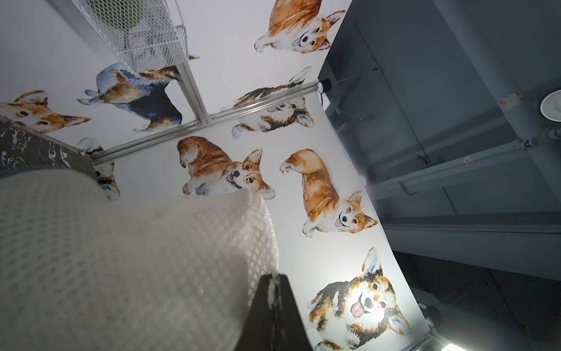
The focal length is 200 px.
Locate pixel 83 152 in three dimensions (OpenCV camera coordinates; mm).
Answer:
(-677, -75, 663)

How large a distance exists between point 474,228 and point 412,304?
6.306 feet

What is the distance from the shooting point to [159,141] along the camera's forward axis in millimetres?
771

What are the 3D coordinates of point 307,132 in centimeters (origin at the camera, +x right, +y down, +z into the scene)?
(11.8, -18.0, 88.7)

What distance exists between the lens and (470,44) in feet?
4.354

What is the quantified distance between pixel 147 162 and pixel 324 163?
0.715 metres

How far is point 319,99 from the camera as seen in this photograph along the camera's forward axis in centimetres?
93.8

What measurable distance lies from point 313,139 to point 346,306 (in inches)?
24.51

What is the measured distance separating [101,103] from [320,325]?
3.144ft

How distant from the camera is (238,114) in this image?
0.842 metres

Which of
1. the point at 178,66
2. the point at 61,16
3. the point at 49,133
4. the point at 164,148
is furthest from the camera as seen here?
the point at 164,148

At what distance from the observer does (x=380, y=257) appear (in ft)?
2.622

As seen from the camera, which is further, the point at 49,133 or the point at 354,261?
the point at 354,261

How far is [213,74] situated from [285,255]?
2.103 feet

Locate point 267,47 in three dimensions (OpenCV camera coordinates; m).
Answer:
(-0.041, -0.378, 0.619)

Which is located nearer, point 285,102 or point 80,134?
point 80,134

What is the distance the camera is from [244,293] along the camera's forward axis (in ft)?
0.283

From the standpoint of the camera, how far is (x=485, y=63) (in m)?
1.290

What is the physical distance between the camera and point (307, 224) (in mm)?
793

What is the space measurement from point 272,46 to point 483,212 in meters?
2.805

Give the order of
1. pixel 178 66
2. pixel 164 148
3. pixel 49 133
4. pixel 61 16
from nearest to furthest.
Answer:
pixel 61 16
pixel 178 66
pixel 49 133
pixel 164 148

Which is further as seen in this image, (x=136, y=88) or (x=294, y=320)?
(x=136, y=88)

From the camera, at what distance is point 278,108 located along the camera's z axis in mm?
892
